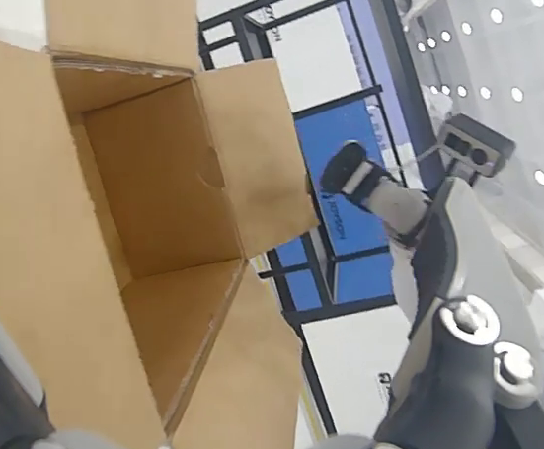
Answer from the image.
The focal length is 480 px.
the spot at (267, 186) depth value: 0.595 meters.
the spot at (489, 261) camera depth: 0.108 meters.
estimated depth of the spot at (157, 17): 0.373 meters.
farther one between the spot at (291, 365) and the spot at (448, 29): The spot at (448, 29).
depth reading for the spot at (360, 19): 3.015 meters.
